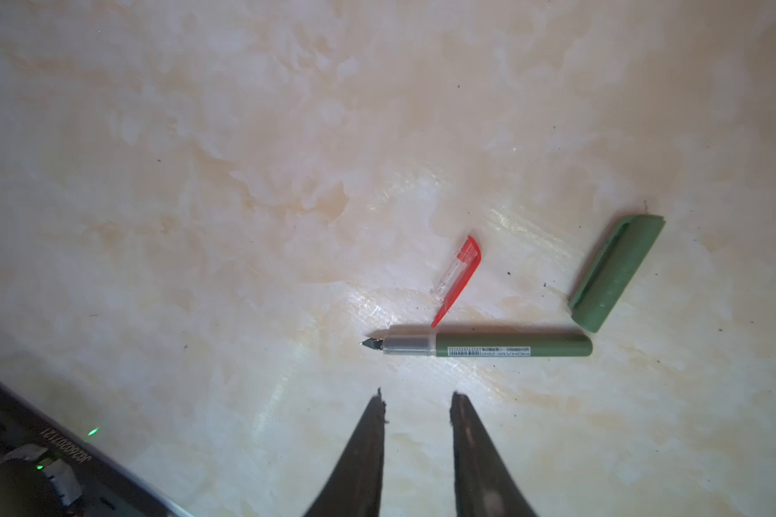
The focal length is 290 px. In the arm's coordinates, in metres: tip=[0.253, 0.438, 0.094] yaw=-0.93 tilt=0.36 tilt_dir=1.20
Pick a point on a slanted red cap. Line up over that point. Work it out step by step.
Slanted red cap: pixel (456, 278)
Where the gripper would land: (438, 319)
Offset right in the image ~ 0.010 m
Offset up in the image ~ 0.023 m
Image right, in the arm's axes = (cos(yaw), sin(yaw)) = (cos(-0.93), sin(-0.93)) = (0.598, -0.802)
Image up, in the arm's axes = (-sin(yaw), cos(yaw)) = (0.802, 0.598)
Move = offset right * image right + offset up * image up = 0.010 * (0.598, -0.802) + 0.023 * (0.802, 0.598) = (0.024, 0.006) m
Target = tip + move = (0.253, 0.438) + (0.024, 0.006) = (0.277, 0.444) m
Distance to move = sqrt(0.024**2 + 0.006**2) = 0.025 m
Lined up to begin with (within 0.02 m)? 0.025 >= 0.02, so no
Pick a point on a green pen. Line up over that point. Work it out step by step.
Green pen: pixel (487, 347)
Where the gripper would land: (438, 319)
Offset right in the image ~ 0.027 m
Offset up in the image ~ -0.010 m
Image right, in the arm's axes = (cos(yaw), sin(yaw)) = (cos(-0.93), sin(-0.93)) = (0.598, -0.802)
Image up, in the arm's axes = (-sin(yaw), cos(yaw)) = (0.802, 0.598)
Move = offset right * image right + offset up * image up = 0.027 * (0.598, -0.802) + (-0.010) * (0.802, 0.598) = (0.008, -0.028) m
Target = tip + move = (0.253, 0.438) + (0.008, -0.028) = (0.261, 0.410) m
Distance to move = sqrt(0.008**2 + (-0.028)**2) = 0.029 m
Lined up to begin with (within 0.02 m)? 0.029 >= 0.02, so no
